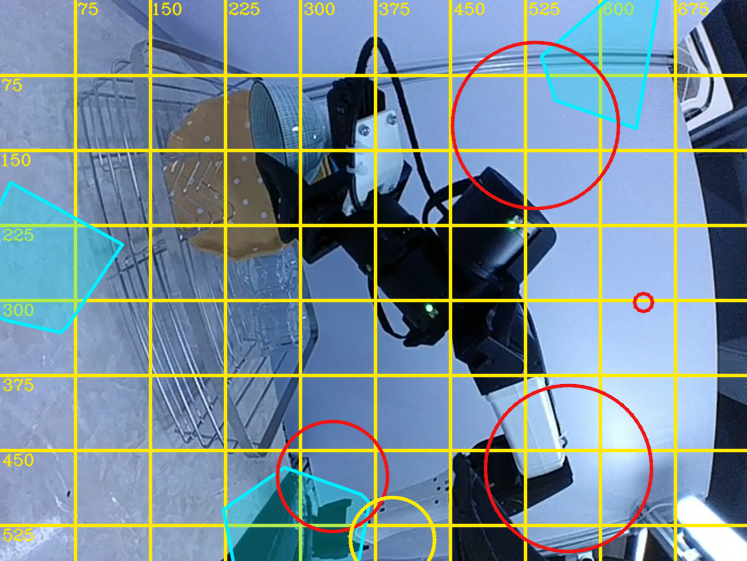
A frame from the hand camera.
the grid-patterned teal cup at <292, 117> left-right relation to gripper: left
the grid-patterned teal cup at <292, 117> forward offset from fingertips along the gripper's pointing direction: 267 millimetres
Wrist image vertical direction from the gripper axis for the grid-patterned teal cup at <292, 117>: up
